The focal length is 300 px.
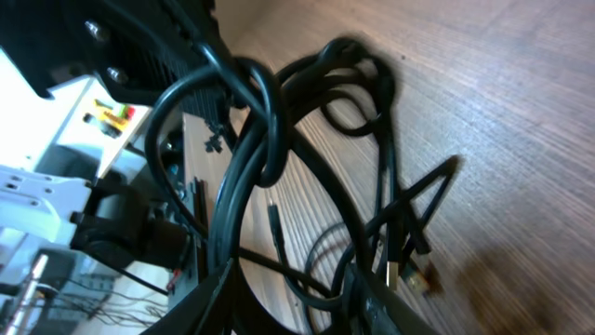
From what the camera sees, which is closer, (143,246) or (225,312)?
(225,312)

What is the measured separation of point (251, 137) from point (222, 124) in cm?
2.5

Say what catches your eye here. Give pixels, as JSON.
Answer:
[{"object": "cables", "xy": [373, 140]}]

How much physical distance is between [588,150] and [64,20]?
0.926 feet

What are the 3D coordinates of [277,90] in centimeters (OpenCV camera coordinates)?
(-0.5, -2.3, 9.1)

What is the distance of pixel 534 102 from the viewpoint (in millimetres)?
215

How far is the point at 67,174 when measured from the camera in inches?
87.13

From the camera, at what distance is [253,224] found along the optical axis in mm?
391

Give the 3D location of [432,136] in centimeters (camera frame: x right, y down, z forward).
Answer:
(12.0, -2.6, 26.1)

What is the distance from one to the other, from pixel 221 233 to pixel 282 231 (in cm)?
24.3

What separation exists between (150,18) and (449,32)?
294 mm

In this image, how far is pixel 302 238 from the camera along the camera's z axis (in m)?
0.317

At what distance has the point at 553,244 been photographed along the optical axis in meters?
0.174

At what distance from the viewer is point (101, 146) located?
7.569ft

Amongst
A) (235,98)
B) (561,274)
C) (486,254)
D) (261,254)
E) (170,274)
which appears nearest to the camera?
(235,98)

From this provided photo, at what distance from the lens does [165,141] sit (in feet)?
7.247

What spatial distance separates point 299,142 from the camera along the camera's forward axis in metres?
0.093
